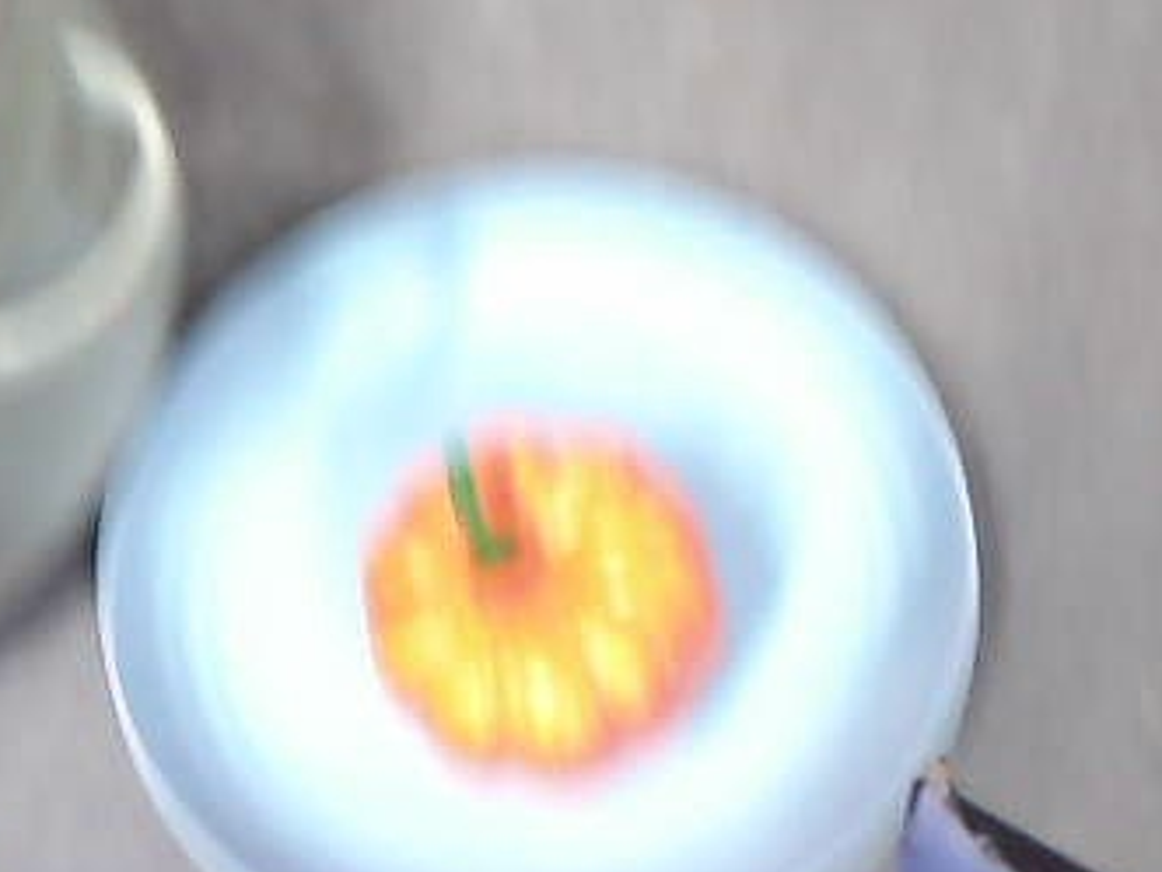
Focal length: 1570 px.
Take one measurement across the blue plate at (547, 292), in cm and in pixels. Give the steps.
Physical size ~ 20.0 cm
Edge pixels: (99, 586), (974, 586)
Size in pixels = 974 - 99 = 875 px
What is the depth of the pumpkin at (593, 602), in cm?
33.1
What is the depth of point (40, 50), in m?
0.31
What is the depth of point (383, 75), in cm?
43.9
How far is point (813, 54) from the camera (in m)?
0.42
